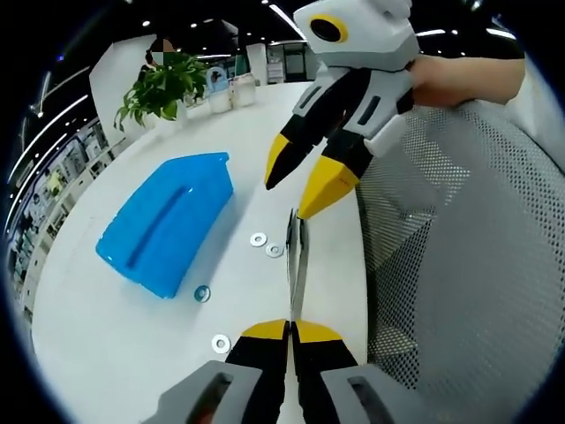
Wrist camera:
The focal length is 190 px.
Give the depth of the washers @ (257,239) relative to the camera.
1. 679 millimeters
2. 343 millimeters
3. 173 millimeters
3.
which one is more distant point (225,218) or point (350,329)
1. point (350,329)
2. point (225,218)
2.
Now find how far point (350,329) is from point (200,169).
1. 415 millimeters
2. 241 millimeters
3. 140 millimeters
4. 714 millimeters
2.
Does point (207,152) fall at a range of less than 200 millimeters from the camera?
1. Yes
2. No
2.
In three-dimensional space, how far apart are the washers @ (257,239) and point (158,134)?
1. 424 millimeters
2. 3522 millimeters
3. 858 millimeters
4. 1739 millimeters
3.
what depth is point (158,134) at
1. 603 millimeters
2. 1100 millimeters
1.
